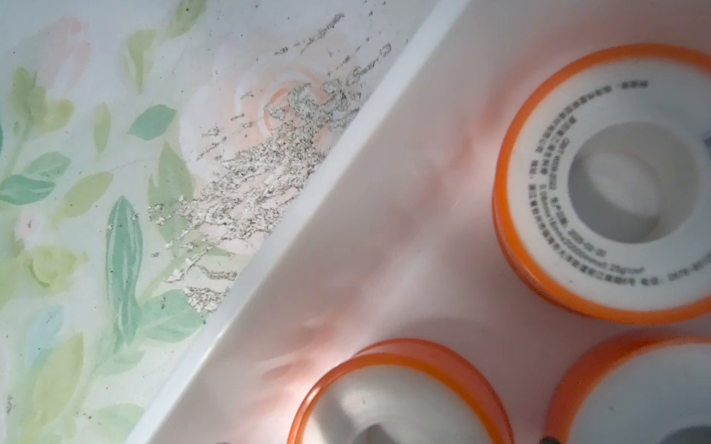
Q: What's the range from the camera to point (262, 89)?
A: approximately 175 mm
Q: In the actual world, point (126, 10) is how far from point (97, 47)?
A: approximately 24 mm
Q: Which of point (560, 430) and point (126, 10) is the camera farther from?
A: point (126, 10)
